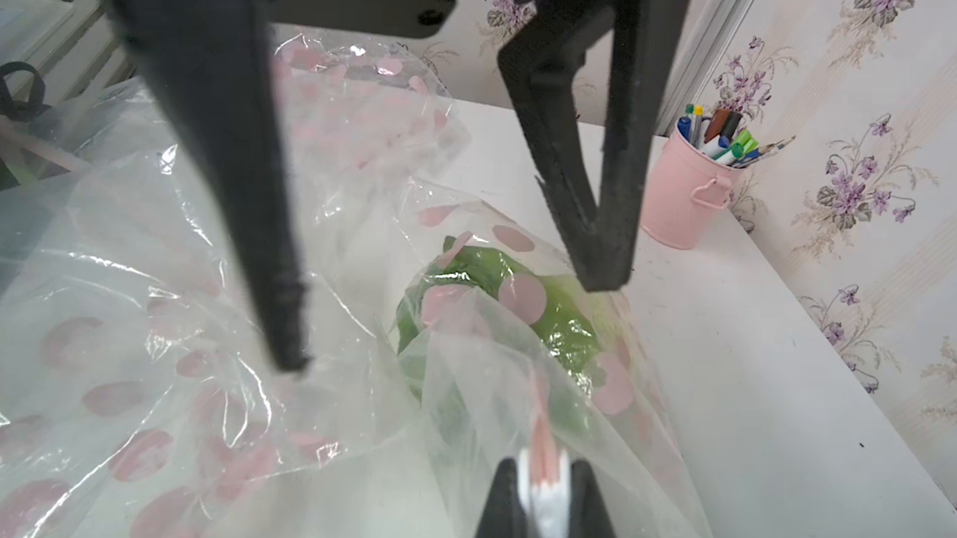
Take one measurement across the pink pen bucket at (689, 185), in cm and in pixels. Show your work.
True size: about 11.3 cm
Edge pixels: (663, 243), (706, 155)
Apparent size = sqrt((706 - 663)^2 + (243 - 155)^2) = 98 px
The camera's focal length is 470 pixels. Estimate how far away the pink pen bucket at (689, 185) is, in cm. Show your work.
Distance = focal length * true size / apparent size = 470 * 11.3 / 98 = 54.2 cm
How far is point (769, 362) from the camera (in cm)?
47.8
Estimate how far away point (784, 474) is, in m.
0.384
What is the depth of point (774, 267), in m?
0.641
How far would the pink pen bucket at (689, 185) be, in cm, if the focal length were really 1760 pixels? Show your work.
Distance = focal length * true size / apparent size = 1760 * 11.3 / 98 = 202.9 cm
